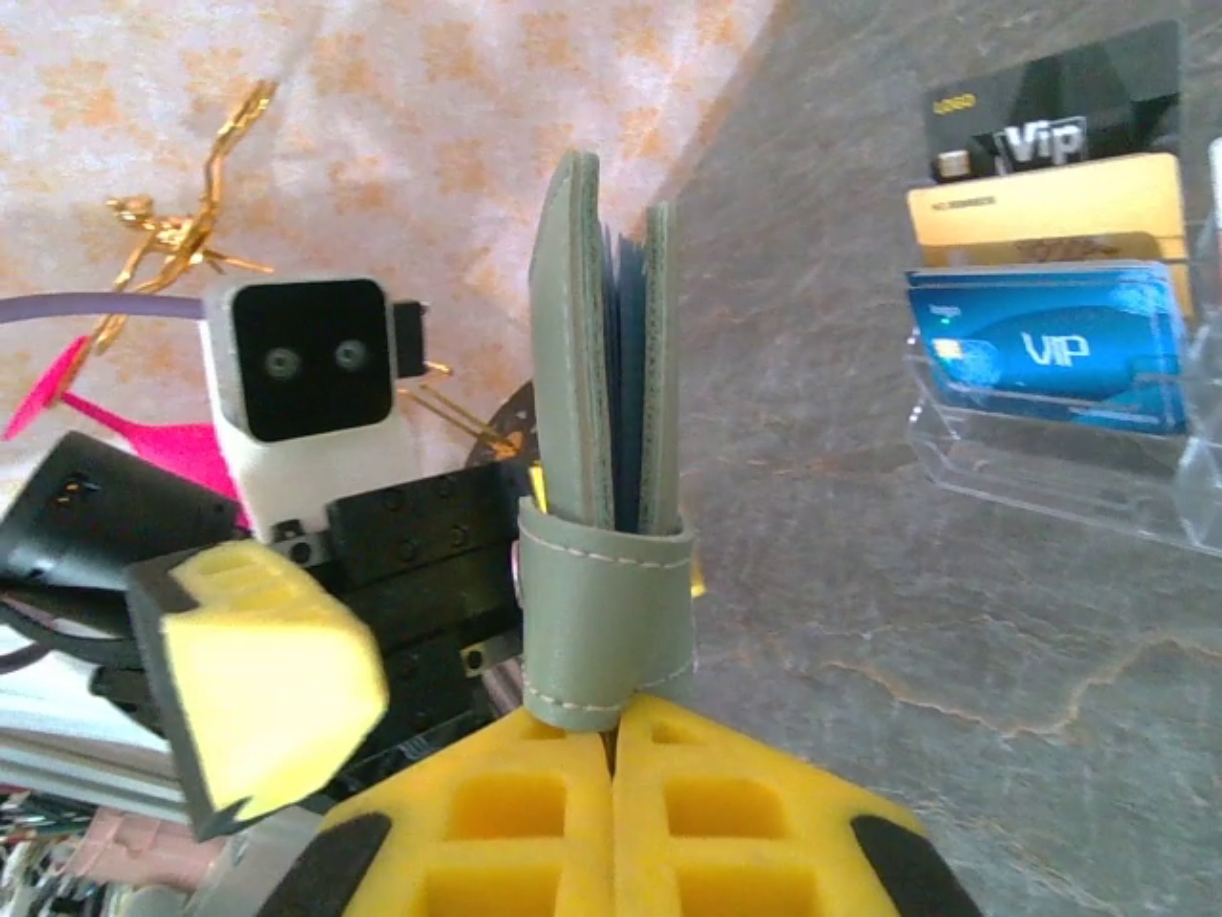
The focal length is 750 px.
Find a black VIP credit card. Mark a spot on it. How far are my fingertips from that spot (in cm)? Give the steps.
Where the fingertips would meet: pixel (621, 733), depth ≈ 9.3 cm
Black VIP credit card: pixel (1100, 100), depth ≈ 22.5 cm
Ahead = object depth - fingertip depth = 22.5 - 9.3 = 13.2 cm
Right of the fingertips ≈ 14.6 cm
Down from the fingertips ≈ -14.2 cm
Total distance = √(ahead² + right² + down²) = √(13.2² + 14.6² + (-14.2)²) = 24.3 cm
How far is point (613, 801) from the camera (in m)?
0.066
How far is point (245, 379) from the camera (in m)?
0.185
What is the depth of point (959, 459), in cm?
31.6
